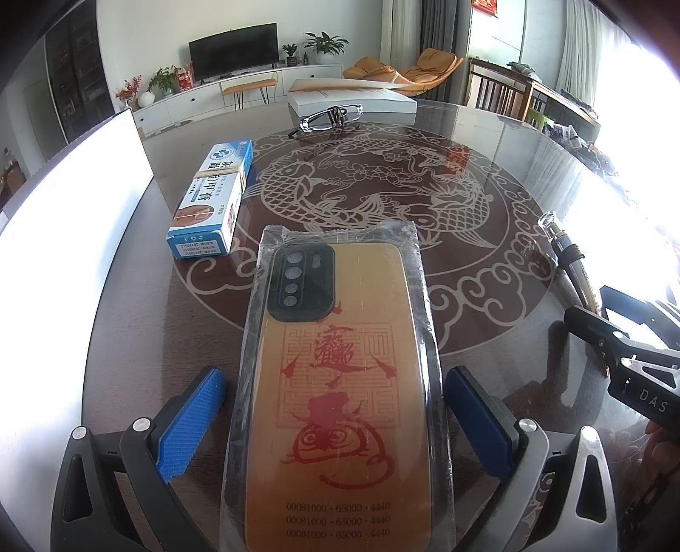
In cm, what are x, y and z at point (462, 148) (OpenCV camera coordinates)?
(17.4, -19.7, 28.1)

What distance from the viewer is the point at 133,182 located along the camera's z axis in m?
0.204

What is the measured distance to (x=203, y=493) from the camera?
0.084 metres

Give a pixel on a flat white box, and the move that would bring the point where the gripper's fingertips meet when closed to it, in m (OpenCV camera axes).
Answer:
(353,100), offset (0.033, -0.348, 0.206)

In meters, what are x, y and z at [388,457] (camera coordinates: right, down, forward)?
(0.021, 0.061, 0.083)

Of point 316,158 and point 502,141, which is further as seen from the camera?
point 502,141

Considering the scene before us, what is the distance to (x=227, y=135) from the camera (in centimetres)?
31.0

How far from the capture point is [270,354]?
11.1cm

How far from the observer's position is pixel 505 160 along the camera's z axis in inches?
10.90

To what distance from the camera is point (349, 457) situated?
84 mm

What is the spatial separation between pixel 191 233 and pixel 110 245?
0.107m

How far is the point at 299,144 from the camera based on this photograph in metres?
0.270

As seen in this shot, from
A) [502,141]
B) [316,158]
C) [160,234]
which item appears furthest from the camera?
[502,141]

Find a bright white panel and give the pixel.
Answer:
(72, 187)

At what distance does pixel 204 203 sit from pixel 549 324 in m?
0.253

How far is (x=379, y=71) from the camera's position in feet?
4.371

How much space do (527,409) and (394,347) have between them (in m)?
0.087

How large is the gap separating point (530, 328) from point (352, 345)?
0.385ft
